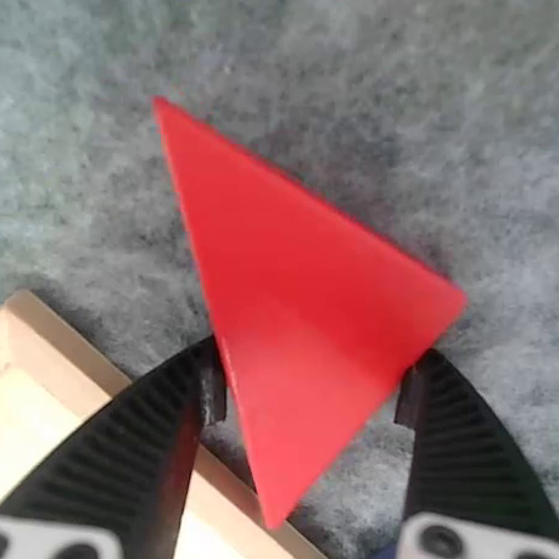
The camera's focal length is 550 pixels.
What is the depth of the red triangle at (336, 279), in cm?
10.5
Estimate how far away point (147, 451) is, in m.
0.091
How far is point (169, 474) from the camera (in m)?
0.089
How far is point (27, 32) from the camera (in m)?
0.097
